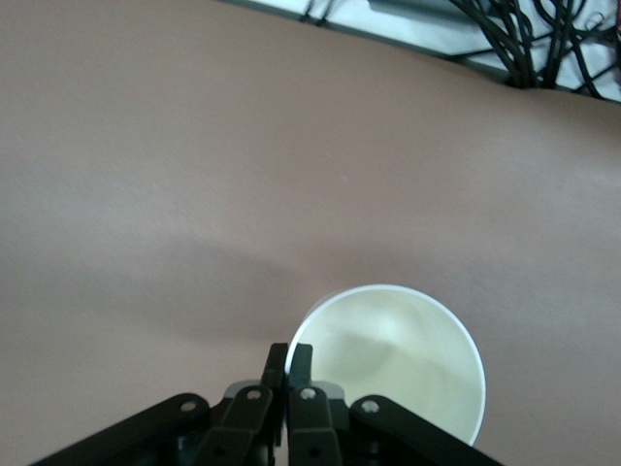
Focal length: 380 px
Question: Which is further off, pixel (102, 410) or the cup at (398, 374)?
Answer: Ranking pixel (102, 410) and the cup at (398, 374) by depth, the farther comes out as pixel (102, 410).

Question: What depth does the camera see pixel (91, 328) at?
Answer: Pixel (91, 328) appears at a camera distance of 0.281 m.

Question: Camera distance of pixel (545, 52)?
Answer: The photo places pixel (545, 52) at a depth of 0.316 m.

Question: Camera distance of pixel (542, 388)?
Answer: The distance from the camera to pixel (542, 388) comes out to 0.305 m.

